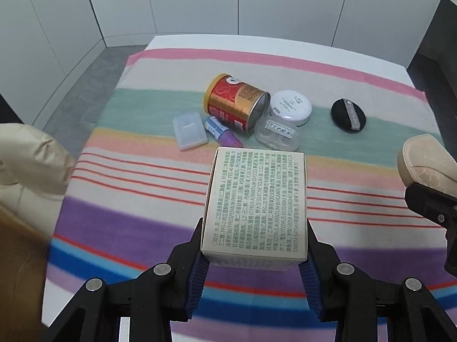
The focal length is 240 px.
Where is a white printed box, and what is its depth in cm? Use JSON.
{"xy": [257, 205], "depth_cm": 9.6}
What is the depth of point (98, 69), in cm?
107.1
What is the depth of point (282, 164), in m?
0.106
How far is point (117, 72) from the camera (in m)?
1.053
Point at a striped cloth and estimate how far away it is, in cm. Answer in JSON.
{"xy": [349, 67], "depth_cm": 37.8}
